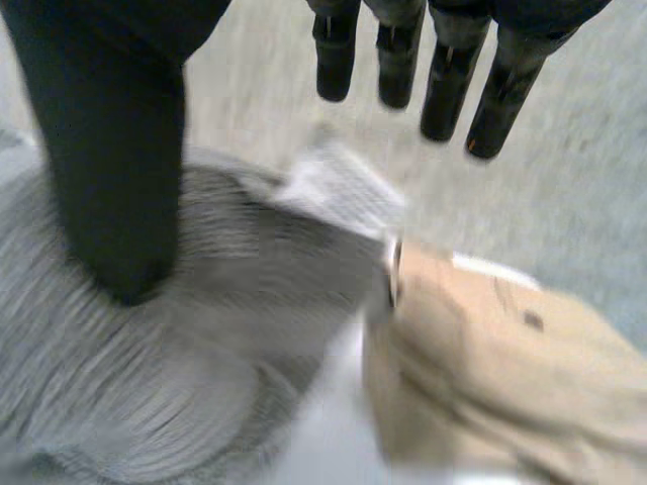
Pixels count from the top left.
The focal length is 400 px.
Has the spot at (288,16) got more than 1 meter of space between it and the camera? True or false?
false
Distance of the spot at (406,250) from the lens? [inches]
13.9 inches
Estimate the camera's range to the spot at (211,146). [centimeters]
68.8 centimeters
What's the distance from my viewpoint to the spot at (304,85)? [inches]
24.5 inches
